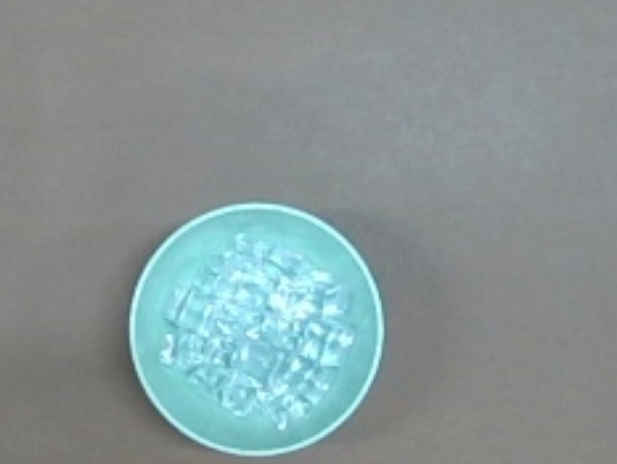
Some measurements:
More than 8.1 centimetres wide: is that true of the bowl near (160, 375)? Answer in JSON. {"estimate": true}
Give me the range from the camera to the bowl near (160, 375). Report lengths in centimeters. Answer in JSON. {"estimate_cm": 56.3}
